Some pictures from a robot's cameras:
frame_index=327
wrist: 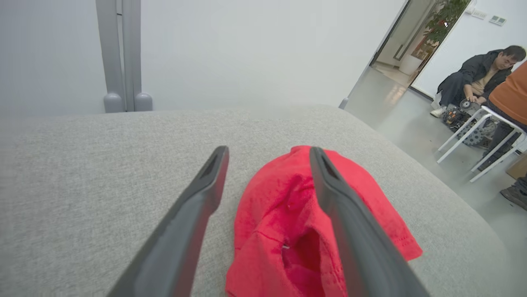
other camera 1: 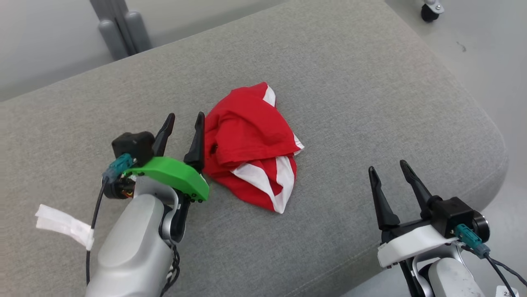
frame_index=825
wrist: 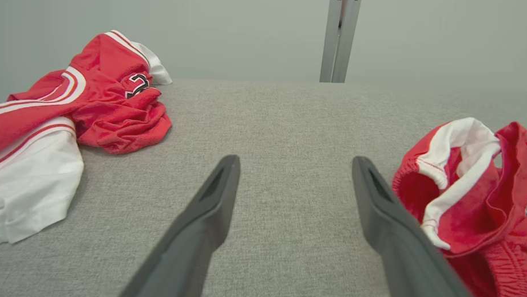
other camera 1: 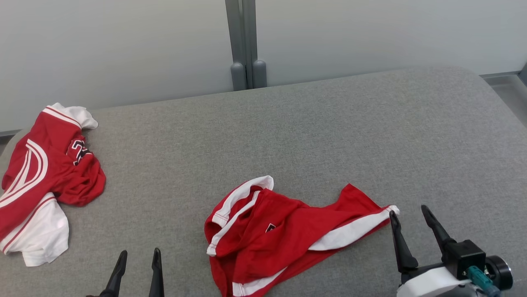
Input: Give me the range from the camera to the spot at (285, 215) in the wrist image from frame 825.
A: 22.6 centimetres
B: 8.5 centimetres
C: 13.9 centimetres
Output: A
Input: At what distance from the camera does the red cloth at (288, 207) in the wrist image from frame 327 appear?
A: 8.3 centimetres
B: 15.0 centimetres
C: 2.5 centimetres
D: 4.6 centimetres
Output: B
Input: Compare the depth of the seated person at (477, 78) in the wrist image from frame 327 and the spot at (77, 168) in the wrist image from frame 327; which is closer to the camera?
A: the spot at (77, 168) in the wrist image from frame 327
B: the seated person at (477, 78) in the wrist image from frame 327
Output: A
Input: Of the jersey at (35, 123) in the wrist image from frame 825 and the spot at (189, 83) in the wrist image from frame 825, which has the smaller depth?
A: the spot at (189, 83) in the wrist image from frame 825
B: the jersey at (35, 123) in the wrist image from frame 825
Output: B
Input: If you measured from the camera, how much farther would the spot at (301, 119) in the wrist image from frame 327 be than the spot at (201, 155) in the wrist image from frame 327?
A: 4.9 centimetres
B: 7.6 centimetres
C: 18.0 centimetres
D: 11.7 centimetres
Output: C
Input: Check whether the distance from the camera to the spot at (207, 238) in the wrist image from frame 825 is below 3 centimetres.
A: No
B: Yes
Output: A
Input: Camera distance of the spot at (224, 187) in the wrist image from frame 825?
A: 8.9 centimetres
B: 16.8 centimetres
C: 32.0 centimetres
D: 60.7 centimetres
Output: A
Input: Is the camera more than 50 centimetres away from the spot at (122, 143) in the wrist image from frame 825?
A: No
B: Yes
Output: A
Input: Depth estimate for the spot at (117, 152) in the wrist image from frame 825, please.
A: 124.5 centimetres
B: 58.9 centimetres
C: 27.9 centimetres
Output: C
